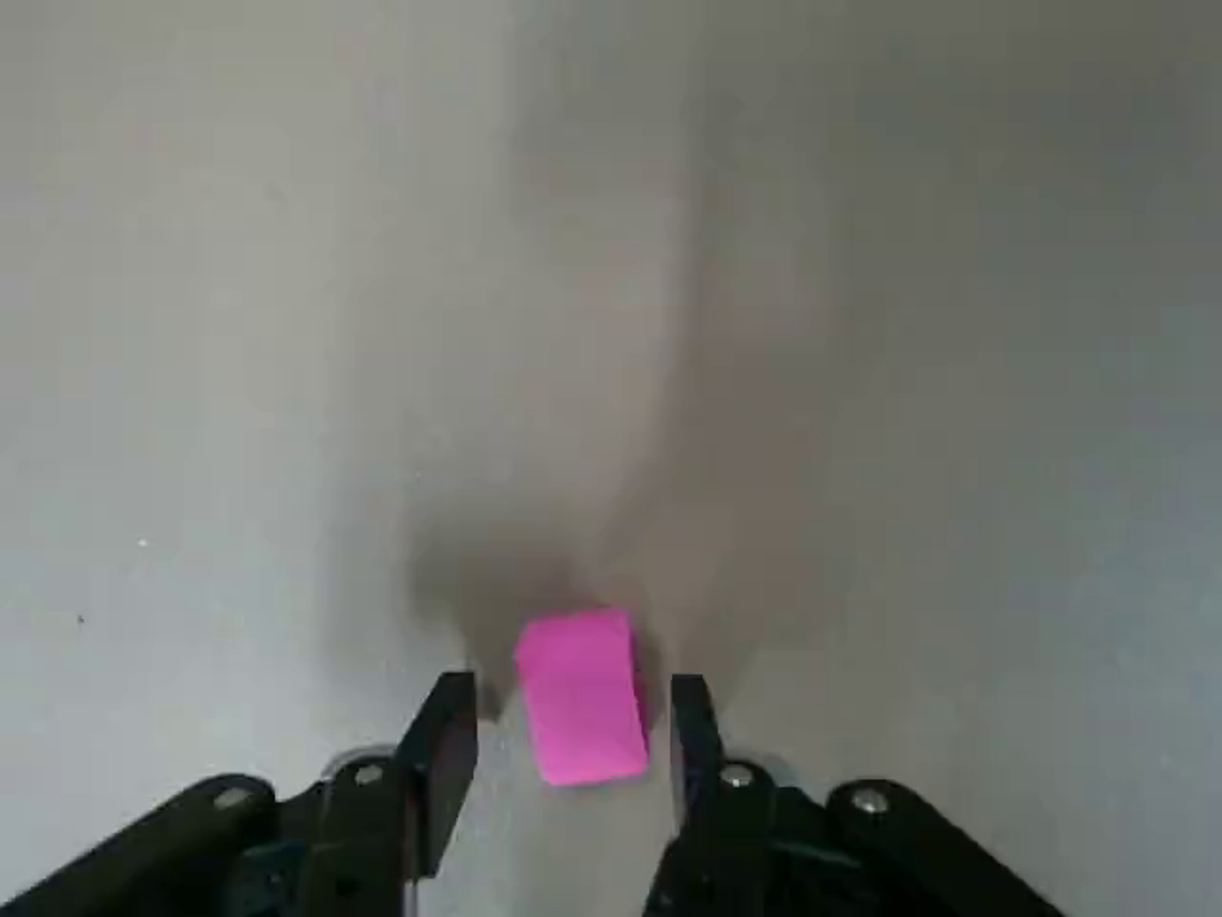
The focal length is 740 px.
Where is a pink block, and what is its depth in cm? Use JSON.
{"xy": [575, 658], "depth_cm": 15.0}
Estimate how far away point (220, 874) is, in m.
0.097
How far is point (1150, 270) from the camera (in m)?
0.144
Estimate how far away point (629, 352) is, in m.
0.152
